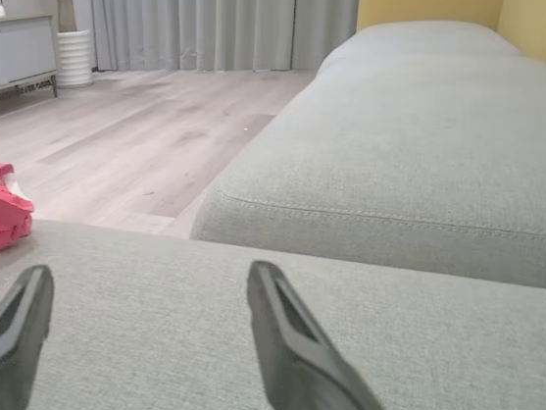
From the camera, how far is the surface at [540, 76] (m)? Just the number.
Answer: 1.103
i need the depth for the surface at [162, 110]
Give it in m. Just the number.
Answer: 2.579
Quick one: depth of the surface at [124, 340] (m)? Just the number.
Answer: 0.235
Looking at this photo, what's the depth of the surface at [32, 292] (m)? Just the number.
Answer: 0.090
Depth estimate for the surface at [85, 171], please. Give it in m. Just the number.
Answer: 1.644
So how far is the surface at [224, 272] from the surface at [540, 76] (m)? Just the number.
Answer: 0.990
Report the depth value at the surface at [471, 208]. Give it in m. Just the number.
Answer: 0.526
